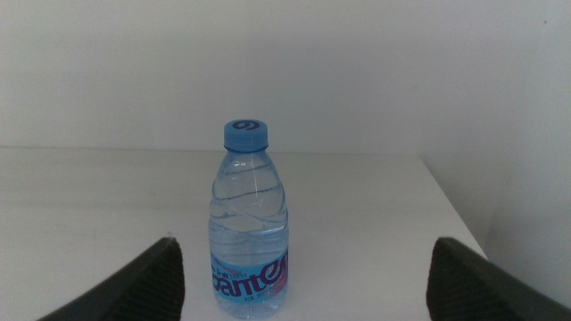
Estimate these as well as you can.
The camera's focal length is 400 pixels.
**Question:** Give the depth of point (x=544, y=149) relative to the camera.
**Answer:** 56.0 cm

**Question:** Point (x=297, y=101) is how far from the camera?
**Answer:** 62.8 cm

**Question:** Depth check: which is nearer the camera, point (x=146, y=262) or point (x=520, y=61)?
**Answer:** point (x=146, y=262)

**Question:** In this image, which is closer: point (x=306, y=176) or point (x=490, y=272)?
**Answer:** point (x=490, y=272)

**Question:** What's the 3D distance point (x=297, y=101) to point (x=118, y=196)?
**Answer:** 29.2 cm

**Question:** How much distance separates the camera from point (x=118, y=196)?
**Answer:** 51.9 cm

